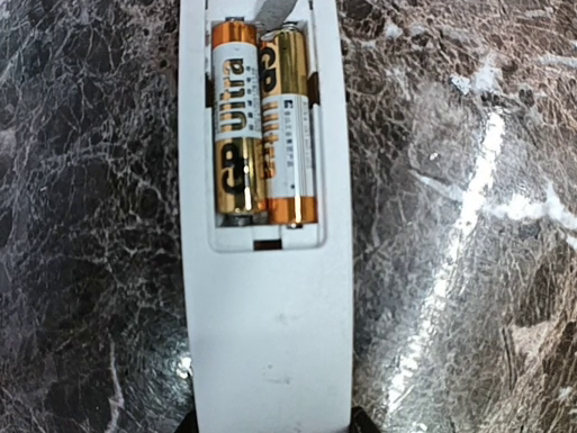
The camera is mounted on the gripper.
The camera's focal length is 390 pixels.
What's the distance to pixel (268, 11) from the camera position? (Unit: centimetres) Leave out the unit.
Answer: 7.7
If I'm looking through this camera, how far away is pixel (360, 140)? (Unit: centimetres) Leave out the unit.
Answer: 9.8
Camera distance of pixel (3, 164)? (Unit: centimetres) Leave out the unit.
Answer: 9.9
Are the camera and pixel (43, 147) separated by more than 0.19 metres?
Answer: Nope
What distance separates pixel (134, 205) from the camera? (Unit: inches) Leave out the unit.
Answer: 3.9
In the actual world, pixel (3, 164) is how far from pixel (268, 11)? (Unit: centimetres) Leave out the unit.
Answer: 9.3
